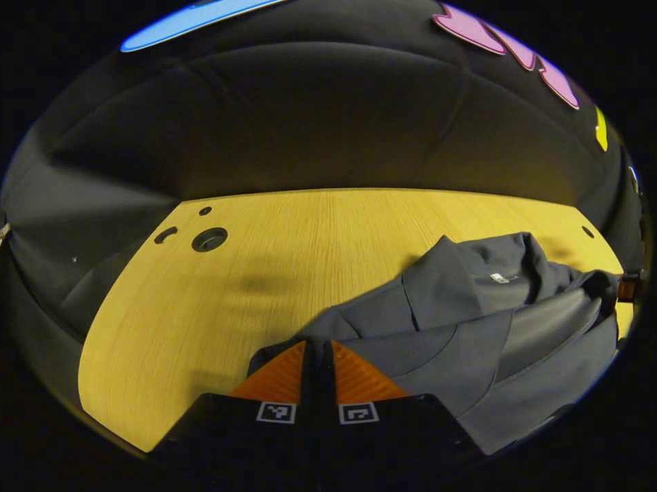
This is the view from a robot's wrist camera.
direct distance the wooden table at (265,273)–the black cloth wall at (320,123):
211 millimeters
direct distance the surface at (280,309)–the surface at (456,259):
174 millimeters
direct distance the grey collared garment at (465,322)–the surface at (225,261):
255 millimeters
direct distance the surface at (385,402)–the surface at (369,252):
185 millimeters
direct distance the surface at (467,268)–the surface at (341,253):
139 millimeters
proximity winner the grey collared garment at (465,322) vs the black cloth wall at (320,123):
The grey collared garment
